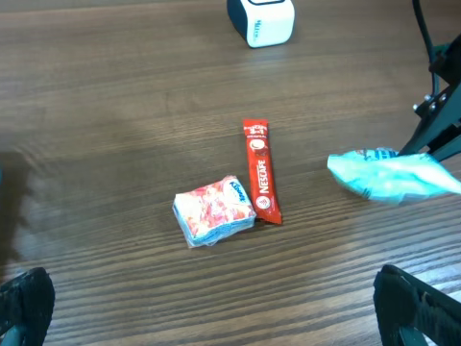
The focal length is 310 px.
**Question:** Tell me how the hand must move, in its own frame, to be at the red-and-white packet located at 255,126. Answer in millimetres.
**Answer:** 52 mm to the right / 51 mm down / 320 mm forward.

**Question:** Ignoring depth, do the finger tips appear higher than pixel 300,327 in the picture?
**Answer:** Yes.

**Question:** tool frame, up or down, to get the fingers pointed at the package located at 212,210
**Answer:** Down.

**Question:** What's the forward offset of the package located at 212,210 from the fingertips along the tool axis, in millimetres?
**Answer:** Approx. 187 mm.

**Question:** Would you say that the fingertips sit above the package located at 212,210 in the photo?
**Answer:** No.

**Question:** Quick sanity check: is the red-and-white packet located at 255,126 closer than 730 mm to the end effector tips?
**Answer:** Yes.

